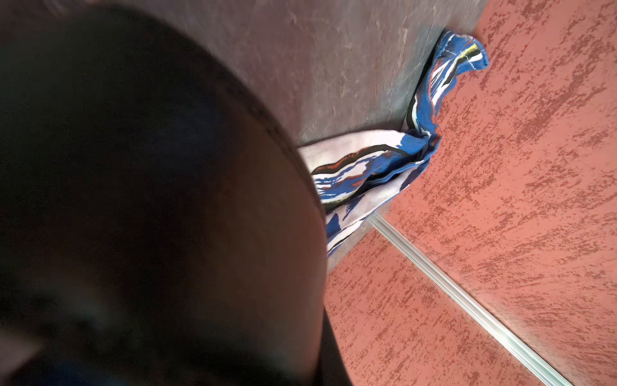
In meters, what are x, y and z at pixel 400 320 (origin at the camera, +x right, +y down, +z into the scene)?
(0.288, 0.366, 0.659)

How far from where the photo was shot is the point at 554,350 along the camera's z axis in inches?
20.00

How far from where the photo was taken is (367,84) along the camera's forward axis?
179mm

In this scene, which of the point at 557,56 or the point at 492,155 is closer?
the point at 557,56

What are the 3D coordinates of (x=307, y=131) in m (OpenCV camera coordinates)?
(0.001, -0.042, 0.161)

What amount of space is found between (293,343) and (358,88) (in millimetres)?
167

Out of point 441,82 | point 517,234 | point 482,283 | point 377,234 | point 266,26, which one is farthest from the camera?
point 377,234

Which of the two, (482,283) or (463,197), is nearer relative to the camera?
(463,197)

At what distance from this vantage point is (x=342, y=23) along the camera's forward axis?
0.401 ft

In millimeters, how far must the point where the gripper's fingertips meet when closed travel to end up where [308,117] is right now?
114

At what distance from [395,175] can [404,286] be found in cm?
53.5

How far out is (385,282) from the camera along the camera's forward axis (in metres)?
0.710

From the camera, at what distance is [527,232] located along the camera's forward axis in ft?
1.263

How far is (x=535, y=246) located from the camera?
0.389 m

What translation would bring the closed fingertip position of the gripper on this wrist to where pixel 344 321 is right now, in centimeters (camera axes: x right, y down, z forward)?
(11.8, 32.6, 57.5)

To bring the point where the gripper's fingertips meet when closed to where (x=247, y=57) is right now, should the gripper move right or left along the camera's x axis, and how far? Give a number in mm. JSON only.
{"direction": "left", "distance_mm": 26}

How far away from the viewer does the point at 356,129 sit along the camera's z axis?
0.215 m

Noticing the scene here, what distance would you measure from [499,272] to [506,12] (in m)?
0.493

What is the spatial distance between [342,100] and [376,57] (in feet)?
0.129

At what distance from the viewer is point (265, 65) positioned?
0.105 meters

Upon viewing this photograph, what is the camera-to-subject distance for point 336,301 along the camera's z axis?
2.284 ft

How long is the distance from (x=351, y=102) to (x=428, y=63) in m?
0.129

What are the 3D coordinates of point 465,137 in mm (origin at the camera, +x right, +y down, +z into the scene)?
(274, -88, 371)

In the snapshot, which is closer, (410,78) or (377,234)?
(410,78)

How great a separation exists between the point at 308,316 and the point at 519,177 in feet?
1.432

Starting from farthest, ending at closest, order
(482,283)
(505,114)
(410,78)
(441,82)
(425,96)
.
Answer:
(482,283), (505,114), (441,82), (425,96), (410,78)

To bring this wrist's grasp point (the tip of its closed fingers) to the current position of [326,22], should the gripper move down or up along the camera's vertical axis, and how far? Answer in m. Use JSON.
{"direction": "up", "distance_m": 0.134}
